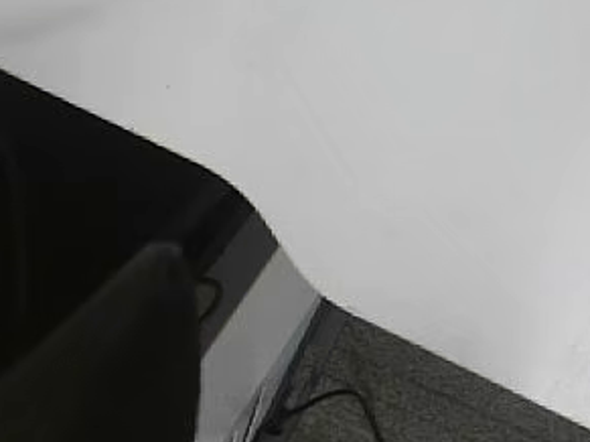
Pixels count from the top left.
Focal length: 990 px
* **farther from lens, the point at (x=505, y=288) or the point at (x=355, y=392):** The point at (x=355, y=392)
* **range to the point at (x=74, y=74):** 321 millimeters
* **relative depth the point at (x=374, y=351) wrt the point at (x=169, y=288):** 1134 millimeters
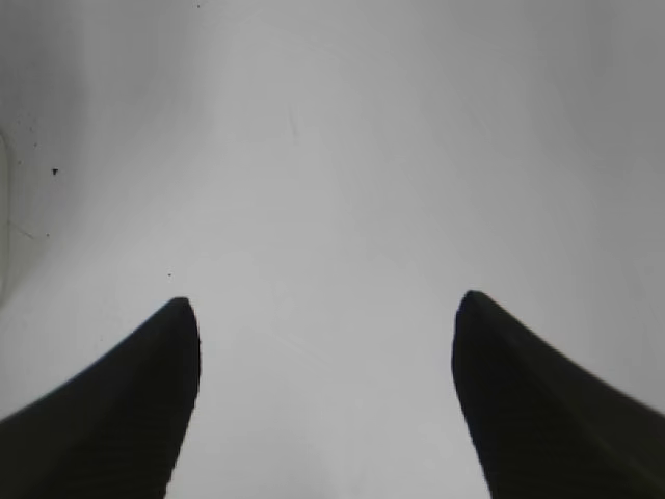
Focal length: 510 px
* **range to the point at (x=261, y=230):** 293 millimeters
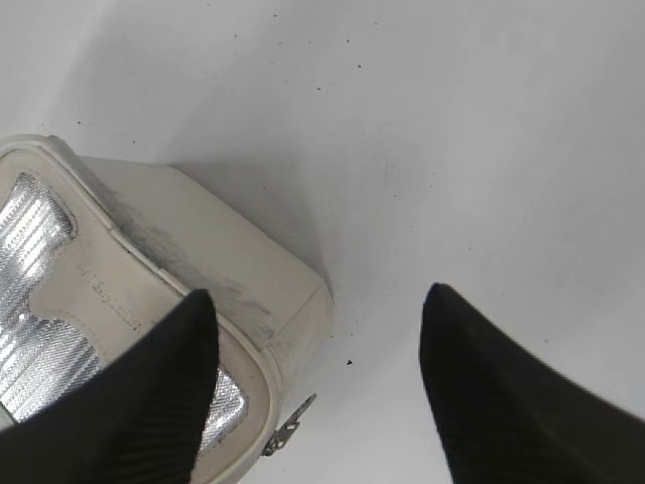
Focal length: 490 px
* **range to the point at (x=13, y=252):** 226 millimeters
